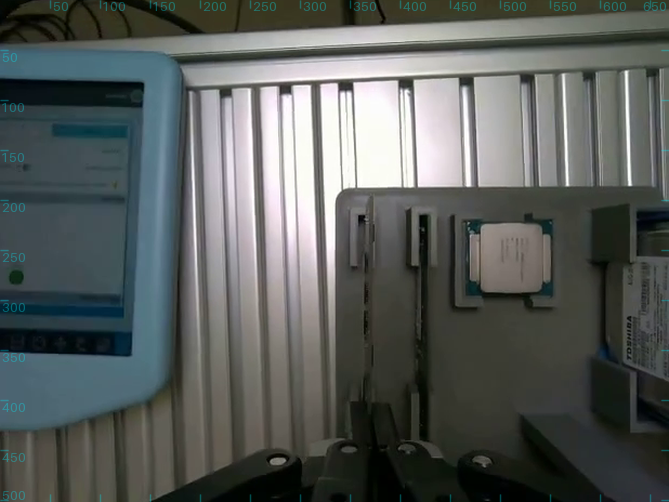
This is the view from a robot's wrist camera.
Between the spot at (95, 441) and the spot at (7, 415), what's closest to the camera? spot at (7, 415)
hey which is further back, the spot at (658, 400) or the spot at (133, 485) spot at (133, 485)
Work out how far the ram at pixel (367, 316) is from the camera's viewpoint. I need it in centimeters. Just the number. 27.1
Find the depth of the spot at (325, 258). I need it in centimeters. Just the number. 28.2
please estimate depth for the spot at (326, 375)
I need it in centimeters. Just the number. 28.1
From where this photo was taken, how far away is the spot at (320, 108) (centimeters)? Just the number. 28.4
